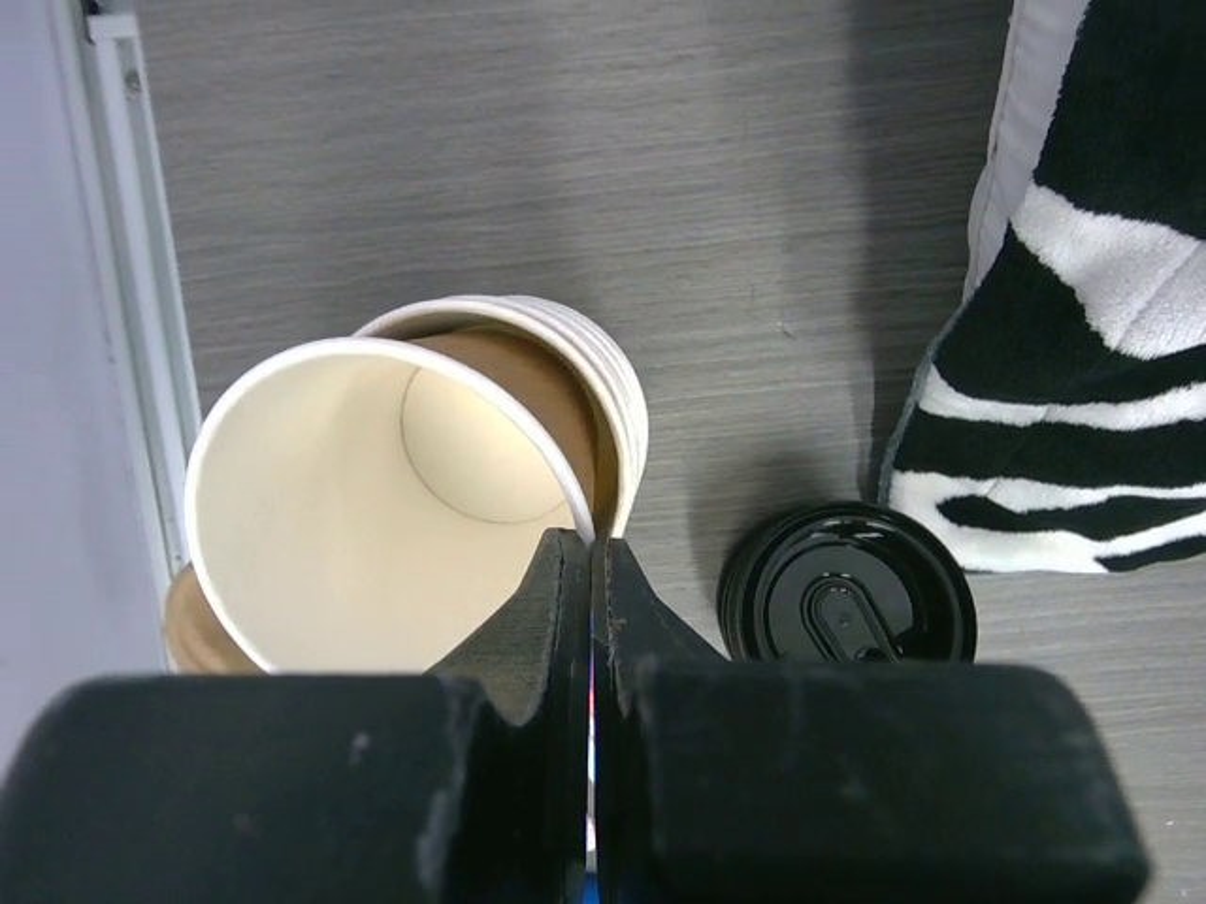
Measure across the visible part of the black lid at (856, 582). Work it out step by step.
Real size ≈ 9.4 cm
Endpoints: (720, 584), (965, 581)
Size in pixels = √((965 − 720)² + (584 − 581)²) = 245 px
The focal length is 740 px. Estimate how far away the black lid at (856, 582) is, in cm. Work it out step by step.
Depth = focal length × real size ÷ size in pixels = 740 × 9.4 ÷ 245 = 28.4 cm
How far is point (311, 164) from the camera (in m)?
0.33
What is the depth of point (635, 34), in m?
0.32
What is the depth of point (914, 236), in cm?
32.7
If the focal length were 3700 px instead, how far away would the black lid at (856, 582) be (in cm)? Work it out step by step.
Depth = focal length × real size ÷ size in pixels = 3700 × 9.4 ÷ 245 = 142.0 cm
